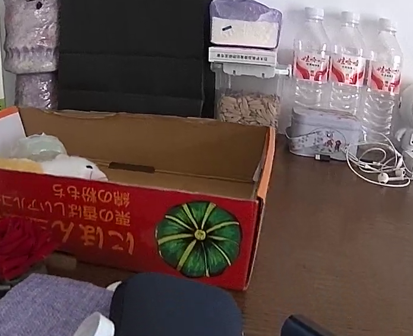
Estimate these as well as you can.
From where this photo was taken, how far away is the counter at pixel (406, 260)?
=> 36.5 cm
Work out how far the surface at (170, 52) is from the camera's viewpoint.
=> 67.2 cm
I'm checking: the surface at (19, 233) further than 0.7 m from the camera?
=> No
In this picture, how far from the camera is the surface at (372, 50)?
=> 68.8 cm
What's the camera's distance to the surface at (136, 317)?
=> 20.3 cm
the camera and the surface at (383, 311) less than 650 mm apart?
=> Yes
